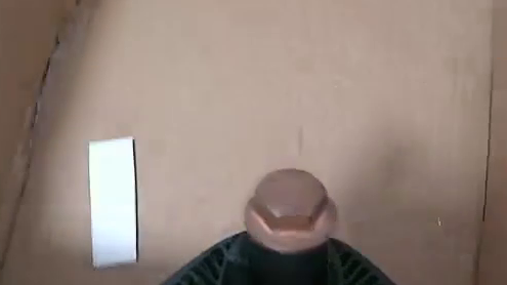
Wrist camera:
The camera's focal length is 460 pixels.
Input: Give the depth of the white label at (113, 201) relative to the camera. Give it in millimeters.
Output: 192
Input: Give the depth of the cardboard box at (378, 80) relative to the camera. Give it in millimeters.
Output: 205
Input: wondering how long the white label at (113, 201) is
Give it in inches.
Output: 2.1
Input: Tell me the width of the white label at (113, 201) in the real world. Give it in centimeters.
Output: 1.9
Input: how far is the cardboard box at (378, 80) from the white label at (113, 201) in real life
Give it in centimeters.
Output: 12.4
